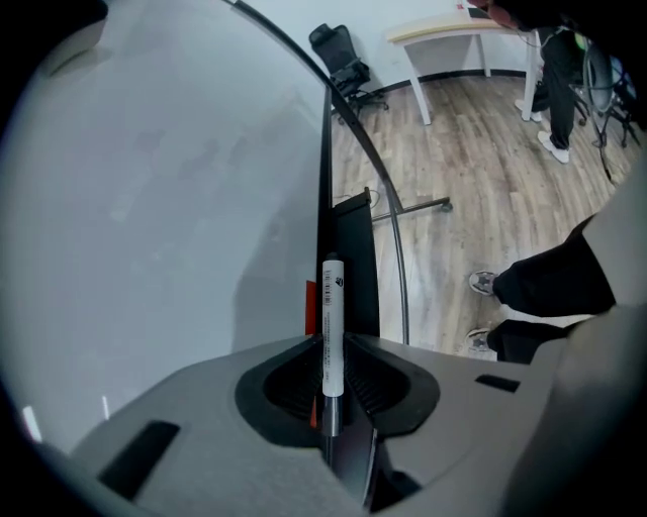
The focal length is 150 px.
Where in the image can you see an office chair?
(344,60)

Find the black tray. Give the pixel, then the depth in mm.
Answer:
[357,264], 131 mm

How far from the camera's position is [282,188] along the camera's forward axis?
4.31 inches

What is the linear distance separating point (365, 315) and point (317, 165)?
0.159 meters

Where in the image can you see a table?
[455,28]

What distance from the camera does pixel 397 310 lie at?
80.5cm

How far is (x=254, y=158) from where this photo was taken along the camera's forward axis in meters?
0.091

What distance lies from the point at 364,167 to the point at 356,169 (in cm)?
7.9

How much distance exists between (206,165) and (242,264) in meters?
0.061

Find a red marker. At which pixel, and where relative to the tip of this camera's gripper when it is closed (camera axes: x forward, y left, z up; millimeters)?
[309, 307], offset (11, 22, 13)

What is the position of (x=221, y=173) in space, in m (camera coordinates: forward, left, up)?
(0.072, 0.062, 0.050)

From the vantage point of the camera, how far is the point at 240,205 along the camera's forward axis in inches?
3.18

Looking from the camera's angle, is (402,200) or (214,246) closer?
(214,246)

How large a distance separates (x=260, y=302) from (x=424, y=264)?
944mm

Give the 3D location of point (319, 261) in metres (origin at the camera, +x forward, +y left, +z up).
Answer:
(0.138, 0.007, -0.003)

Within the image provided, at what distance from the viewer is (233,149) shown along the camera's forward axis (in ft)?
0.256

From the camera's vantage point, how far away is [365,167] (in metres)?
1.199

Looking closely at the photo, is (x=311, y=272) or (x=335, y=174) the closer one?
(x=311, y=272)

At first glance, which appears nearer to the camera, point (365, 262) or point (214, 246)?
point (214, 246)

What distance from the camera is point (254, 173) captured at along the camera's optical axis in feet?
0.297

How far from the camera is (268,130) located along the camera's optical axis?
0.104 meters

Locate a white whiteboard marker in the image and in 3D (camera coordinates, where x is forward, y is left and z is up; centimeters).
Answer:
(332, 316), at (10.9, -0.3, -4.4)
